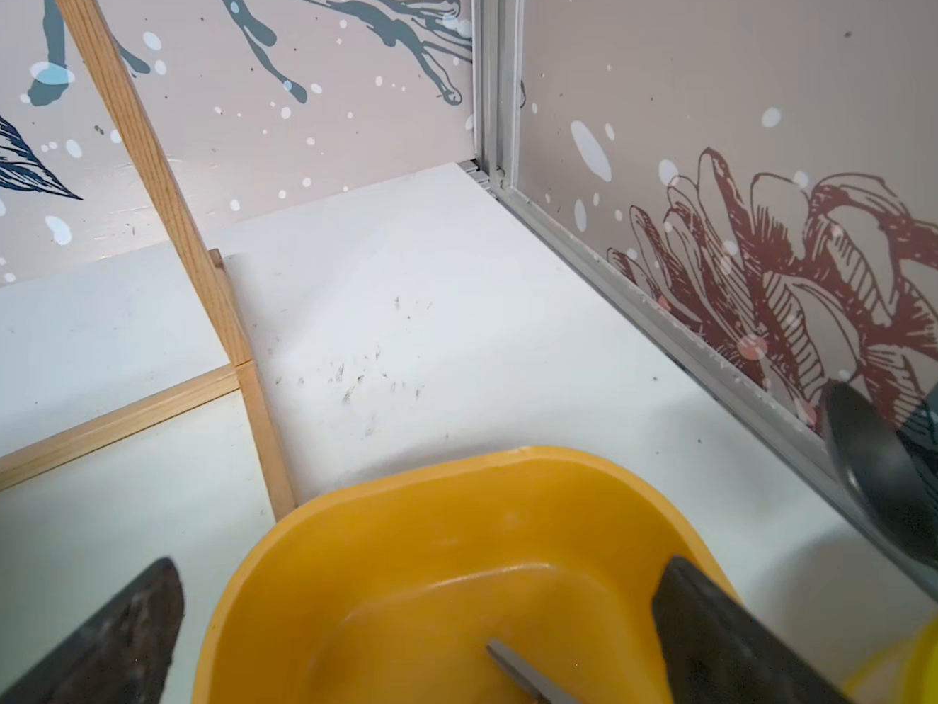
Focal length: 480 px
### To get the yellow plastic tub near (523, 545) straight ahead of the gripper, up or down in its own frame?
down

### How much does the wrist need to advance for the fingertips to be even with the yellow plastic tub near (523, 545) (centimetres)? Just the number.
8.0

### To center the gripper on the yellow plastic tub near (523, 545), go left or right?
right

